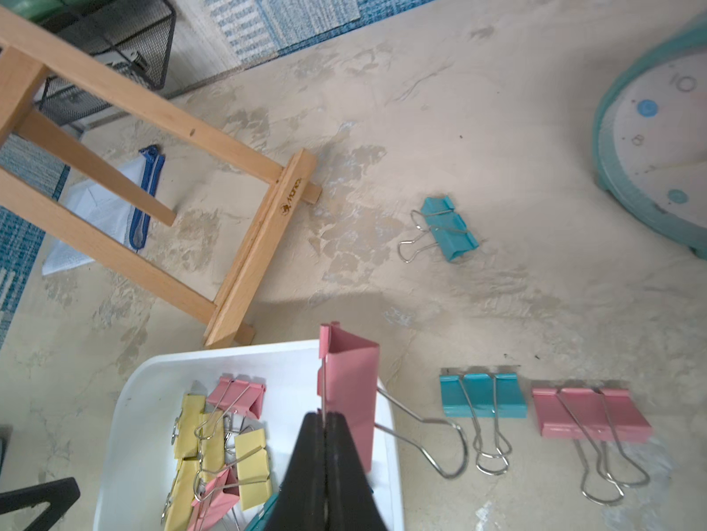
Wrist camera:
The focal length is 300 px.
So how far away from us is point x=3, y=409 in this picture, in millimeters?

393 mm.

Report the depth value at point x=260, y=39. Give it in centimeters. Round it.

43 cm.

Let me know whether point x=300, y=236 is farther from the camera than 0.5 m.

No.

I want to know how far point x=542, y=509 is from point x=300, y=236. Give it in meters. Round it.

0.27 m.

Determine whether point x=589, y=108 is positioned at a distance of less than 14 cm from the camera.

No.

